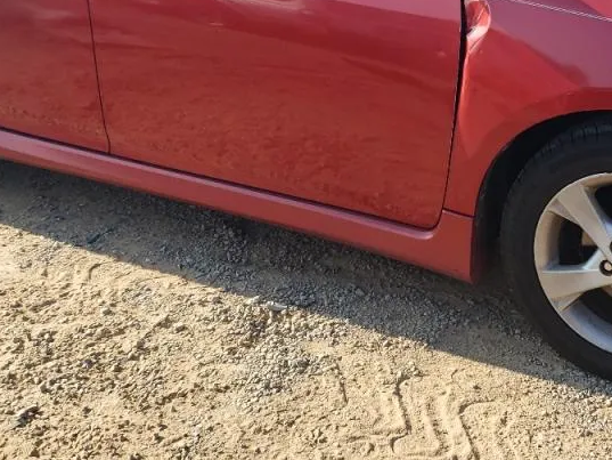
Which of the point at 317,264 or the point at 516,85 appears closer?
the point at 516,85

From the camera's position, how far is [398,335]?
3536 mm

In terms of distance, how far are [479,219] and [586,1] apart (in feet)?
2.27

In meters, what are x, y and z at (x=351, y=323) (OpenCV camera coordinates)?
(0.14, 0.28, 3.60)

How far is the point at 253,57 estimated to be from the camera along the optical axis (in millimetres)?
3398

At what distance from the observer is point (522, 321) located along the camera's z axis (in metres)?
3.56

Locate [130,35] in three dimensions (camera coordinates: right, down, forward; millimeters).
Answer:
(-548, -606, 3628)

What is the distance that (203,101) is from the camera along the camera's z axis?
3.59 metres

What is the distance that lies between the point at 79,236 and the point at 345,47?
1493 millimetres

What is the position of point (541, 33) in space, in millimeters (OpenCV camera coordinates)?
(604, -501, 2910)

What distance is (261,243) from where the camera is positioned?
411 cm

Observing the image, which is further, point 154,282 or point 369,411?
point 154,282

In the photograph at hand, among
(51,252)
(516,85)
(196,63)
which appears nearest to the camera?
(516,85)

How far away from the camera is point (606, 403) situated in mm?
3148

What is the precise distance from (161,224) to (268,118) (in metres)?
0.98

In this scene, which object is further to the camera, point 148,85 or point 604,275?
point 148,85

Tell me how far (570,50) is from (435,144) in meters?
0.49

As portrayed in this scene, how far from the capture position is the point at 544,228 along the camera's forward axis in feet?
10.2

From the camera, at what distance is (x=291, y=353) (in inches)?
136

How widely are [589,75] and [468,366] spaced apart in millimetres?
960

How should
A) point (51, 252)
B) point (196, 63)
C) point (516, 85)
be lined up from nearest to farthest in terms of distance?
point (516, 85)
point (196, 63)
point (51, 252)

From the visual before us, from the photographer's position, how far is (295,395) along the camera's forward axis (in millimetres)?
3272

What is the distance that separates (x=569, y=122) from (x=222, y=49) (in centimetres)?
107
